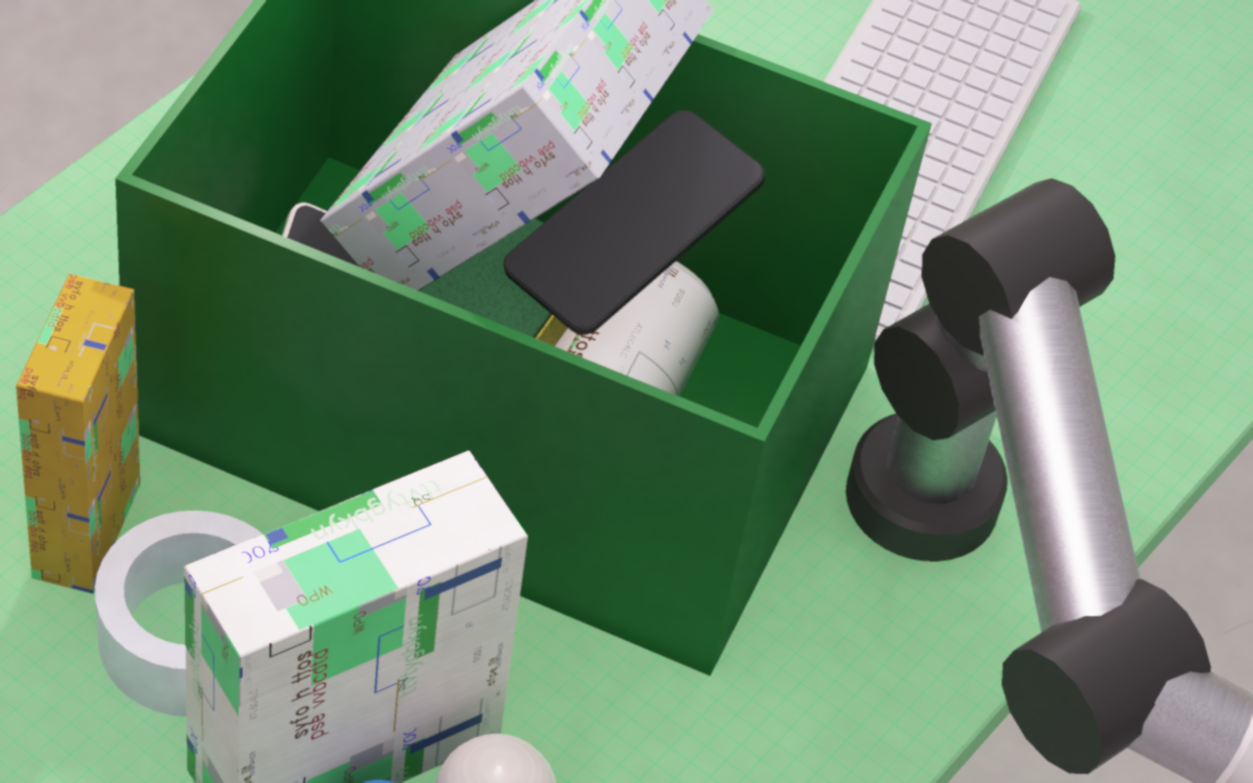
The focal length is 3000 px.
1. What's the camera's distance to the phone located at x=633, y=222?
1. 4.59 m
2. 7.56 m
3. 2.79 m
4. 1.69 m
4
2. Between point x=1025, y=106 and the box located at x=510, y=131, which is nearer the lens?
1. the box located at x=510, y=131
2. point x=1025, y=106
1
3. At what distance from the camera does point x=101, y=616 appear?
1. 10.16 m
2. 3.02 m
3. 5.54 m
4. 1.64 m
4
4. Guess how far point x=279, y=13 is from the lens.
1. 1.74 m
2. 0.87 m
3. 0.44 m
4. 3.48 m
1
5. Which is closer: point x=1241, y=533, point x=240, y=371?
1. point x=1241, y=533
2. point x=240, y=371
2
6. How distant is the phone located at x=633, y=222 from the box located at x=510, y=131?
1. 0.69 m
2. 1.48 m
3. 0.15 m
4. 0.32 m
3
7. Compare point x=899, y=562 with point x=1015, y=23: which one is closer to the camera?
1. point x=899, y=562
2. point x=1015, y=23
1
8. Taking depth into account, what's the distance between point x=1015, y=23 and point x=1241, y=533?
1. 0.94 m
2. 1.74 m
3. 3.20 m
1
